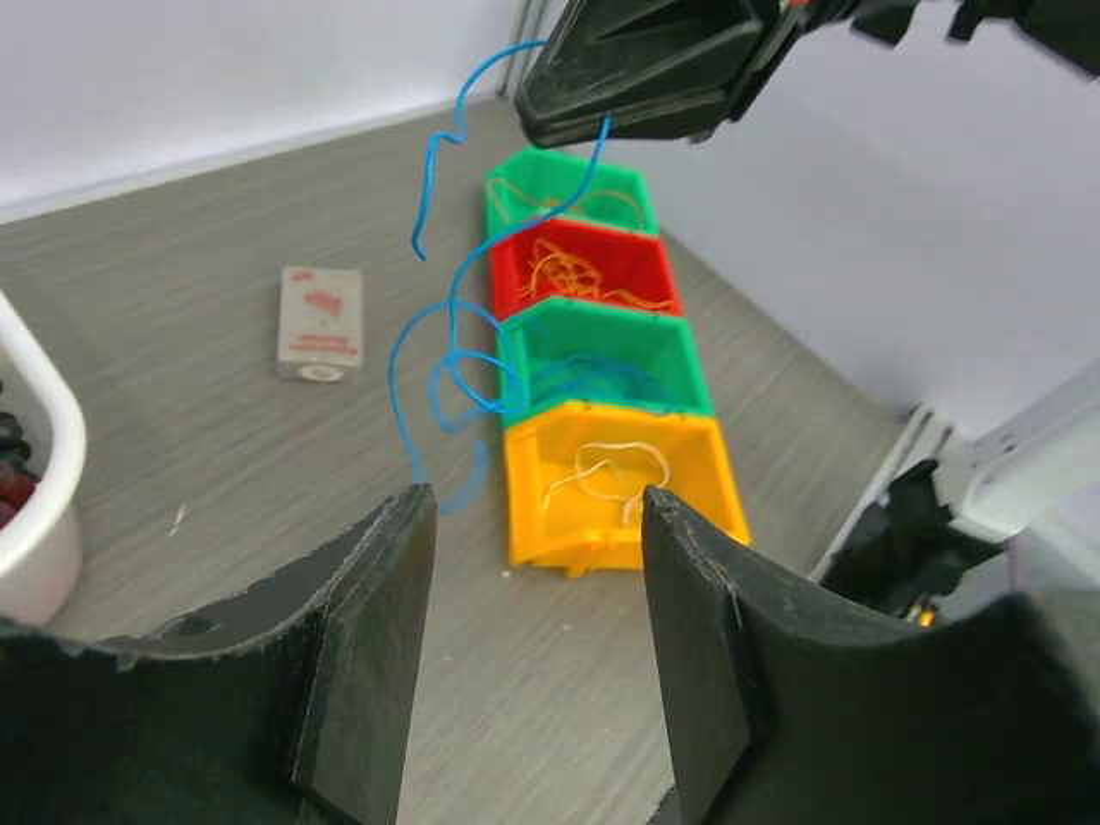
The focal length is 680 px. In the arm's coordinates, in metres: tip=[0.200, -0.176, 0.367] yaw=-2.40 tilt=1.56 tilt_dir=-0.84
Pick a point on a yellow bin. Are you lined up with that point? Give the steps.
Yellow bin: pixel (581, 459)
Spot straight below the gripper: (372, 790)
Offset right in the image ≈ 0.139 m
Offset up in the image ≈ 0.262 m
Image right, in the arm's axes = (cos(yaw), sin(yaw)) = (cos(-2.40), sin(-2.40)) = (-0.737, -0.675)
Image up, in the arm's axes = (-sin(yaw), cos(yaw)) = (0.675, -0.737)
Move = offset right × image right + offset up × image up = 0.139 × (-0.737, -0.675) + 0.262 × (0.675, -0.737) = (0.074, -0.287) m
New position = tip + move = (0.200, -0.176) + (0.074, -0.287) = (0.274, -0.463) m
Length of the move = √(0.074² + (-0.287)²) = 0.296 m
Lined up (within 0.02 m)? 0.296 ≥ 0.02, so no
